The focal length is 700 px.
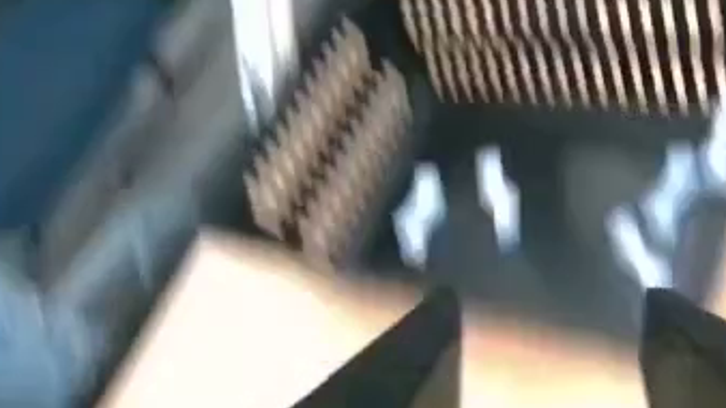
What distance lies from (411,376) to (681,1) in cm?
16.6

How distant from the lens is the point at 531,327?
8.17 inches

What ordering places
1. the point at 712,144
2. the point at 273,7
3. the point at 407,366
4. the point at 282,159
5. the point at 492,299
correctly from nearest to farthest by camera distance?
the point at 407,366 → the point at 712,144 → the point at 492,299 → the point at 282,159 → the point at 273,7

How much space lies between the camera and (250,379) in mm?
257

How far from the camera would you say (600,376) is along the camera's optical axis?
18.9cm

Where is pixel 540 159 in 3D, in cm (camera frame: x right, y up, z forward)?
(6.1, 1.5, 23.5)

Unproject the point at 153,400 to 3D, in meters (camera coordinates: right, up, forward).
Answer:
(-0.076, -0.073, 0.277)

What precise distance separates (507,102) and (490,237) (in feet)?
0.180

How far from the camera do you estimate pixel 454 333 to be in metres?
0.086

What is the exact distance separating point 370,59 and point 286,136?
46 mm

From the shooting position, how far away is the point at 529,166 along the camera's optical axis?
0.236 m

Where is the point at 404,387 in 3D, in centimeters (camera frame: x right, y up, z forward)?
(0.4, -1.9, 7.1)

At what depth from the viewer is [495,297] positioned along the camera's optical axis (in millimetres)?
220

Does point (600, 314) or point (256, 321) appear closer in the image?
point (600, 314)

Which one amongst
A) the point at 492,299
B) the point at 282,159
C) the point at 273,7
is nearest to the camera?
the point at 492,299

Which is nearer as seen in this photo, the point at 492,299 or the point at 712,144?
the point at 712,144

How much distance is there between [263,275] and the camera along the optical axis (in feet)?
0.928

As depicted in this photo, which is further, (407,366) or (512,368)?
(512,368)

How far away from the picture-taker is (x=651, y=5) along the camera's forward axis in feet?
0.649

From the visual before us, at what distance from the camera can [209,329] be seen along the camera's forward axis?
0.282 m

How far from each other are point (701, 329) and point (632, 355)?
11.4cm

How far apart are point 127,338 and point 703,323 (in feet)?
0.857

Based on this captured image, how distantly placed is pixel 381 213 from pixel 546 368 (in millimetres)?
91
